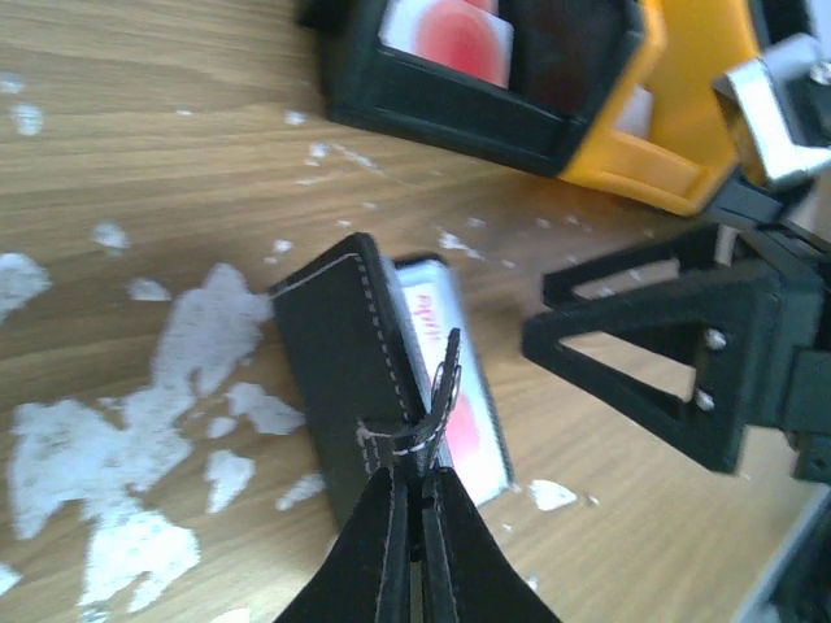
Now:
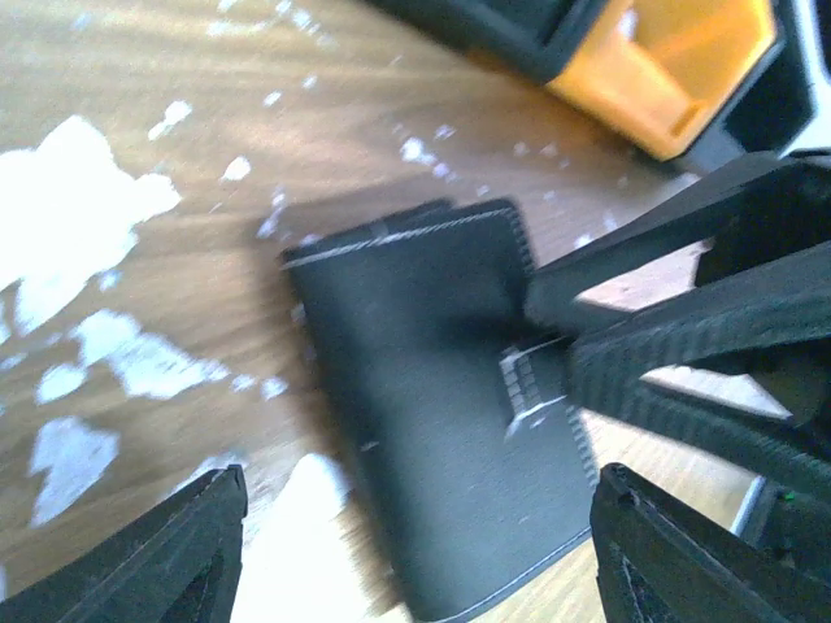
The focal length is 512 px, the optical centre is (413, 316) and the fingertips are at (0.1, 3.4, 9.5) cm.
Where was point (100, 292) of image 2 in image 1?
[242, 370]
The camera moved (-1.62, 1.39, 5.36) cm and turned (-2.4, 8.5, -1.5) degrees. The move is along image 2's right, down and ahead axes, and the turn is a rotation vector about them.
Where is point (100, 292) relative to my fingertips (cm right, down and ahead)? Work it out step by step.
Same point in image 1: (242, 370)
Lens distortion: small
Corrected for the turn = (242, 370) rotated by (2.4, -8.5, 1.5) degrees = (152, 345)
Shift in y = 345 - 292 = 53 px
Pixels from centre = 345 - 316 = 29 px
Depth = (focal length * move down - pixels from centre * move ahead) / shift = (512 * 1.39 - 29 * 5.36) / 53 = (711.68 - 155.44) / 53 = 556.24 / 53 = 10.5 cm
Right of the camera = (x - centre x) * depth / focal length = (100 - 413) * 10.5 / 512 = -6.4 cm
Down from the camera = (y - centre y) * depth / focal length = (292 - 316) * 10.5 / 512 = -0.5 cm
From the fingertips = (right, down, depth) - fingertips = (-6.4, -0.5, 10.5) - (0.1, 3.4, 9.5) = (-6.5, -3.9, 1.0) cm
Would closing now pinch that exact spot? no
